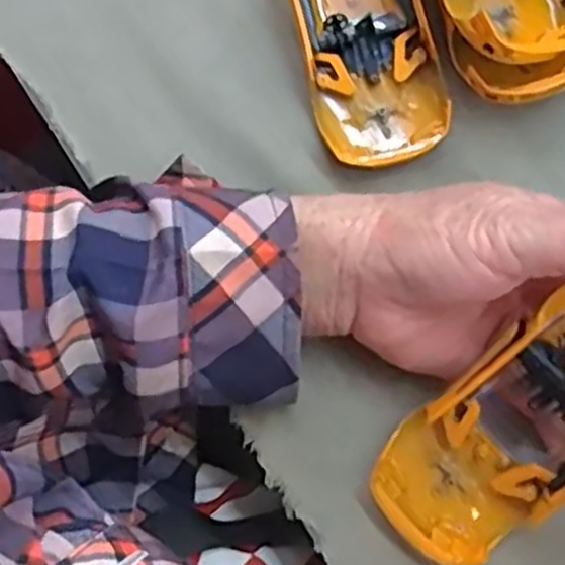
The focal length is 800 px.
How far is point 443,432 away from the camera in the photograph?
0.29 meters

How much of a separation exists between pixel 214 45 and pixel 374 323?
15.4 cm

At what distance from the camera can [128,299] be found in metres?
0.28

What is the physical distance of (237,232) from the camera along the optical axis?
275mm

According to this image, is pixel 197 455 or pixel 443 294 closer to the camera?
pixel 443 294

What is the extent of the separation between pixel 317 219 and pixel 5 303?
113mm

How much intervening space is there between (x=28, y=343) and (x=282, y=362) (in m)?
0.09

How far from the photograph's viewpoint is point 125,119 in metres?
0.35

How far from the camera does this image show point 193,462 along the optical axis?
1.268 feet

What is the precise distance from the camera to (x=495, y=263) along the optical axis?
0.25 metres

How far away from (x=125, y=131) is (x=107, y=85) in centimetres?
2.6

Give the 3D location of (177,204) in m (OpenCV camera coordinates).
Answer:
(-0.037, -0.027, 0.281)

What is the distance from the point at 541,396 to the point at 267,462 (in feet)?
0.35

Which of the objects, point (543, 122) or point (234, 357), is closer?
point (234, 357)

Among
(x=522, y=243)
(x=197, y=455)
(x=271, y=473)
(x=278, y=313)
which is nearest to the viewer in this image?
(x=522, y=243)

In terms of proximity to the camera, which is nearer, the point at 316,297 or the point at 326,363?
the point at 316,297

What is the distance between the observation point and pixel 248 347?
284mm

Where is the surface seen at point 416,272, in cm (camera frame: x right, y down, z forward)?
(4.4, -0.3, 25.8)

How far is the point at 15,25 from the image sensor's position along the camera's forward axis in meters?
0.37

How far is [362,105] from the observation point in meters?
0.34

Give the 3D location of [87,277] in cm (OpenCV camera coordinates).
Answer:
(-6.7, -0.2, 27.6)

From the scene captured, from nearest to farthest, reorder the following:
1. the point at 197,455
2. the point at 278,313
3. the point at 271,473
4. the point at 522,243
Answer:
the point at 522,243, the point at 278,313, the point at 271,473, the point at 197,455

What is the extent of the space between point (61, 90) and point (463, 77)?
17.7 centimetres
